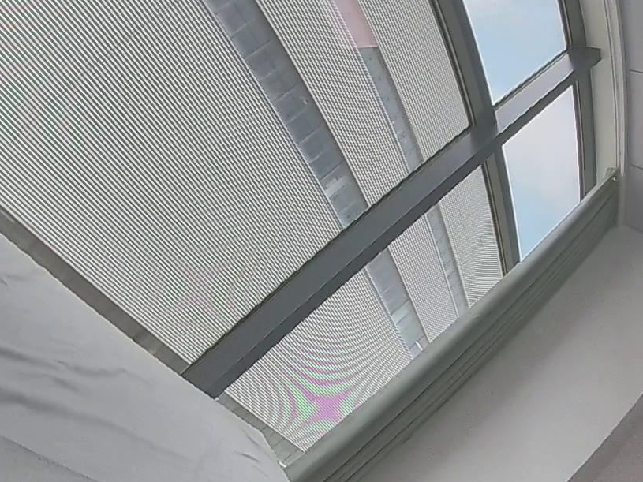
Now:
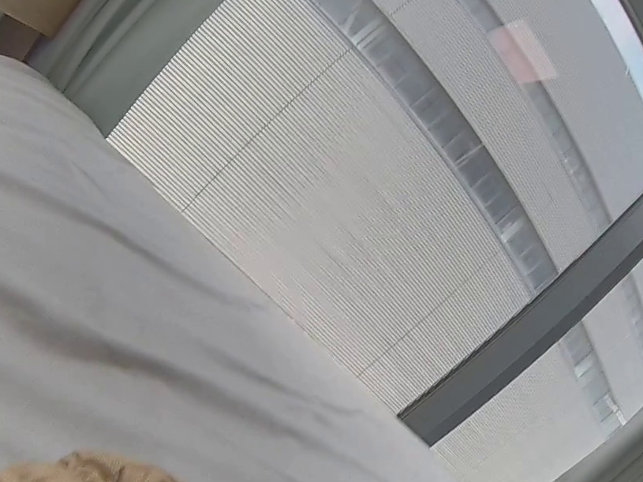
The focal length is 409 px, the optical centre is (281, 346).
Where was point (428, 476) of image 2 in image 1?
[199, 426]
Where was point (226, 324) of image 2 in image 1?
out of view
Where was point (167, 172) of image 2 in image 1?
out of view
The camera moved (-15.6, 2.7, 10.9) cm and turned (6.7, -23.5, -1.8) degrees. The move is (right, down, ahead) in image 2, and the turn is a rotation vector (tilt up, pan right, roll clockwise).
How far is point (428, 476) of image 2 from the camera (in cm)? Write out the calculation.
Match in image 1: (199, 426)
Lens distortion: too large to triangulate
Estimated depth ≈ 102.9 cm
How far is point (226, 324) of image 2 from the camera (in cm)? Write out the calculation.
Match in image 1: out of view, so can't triangulate
Estimated depth ≈ 62.8 cm
